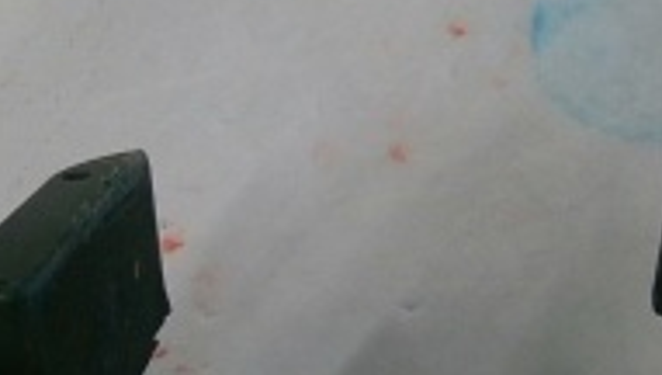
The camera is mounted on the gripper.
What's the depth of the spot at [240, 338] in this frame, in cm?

13.0 centimeters

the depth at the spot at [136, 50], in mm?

168 millimeters

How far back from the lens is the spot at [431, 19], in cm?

15.2 centimeters

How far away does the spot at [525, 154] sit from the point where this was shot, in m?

0.133 meters

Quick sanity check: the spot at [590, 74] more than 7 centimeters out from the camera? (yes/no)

yes

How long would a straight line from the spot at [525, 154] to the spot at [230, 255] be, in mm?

56 millimeters

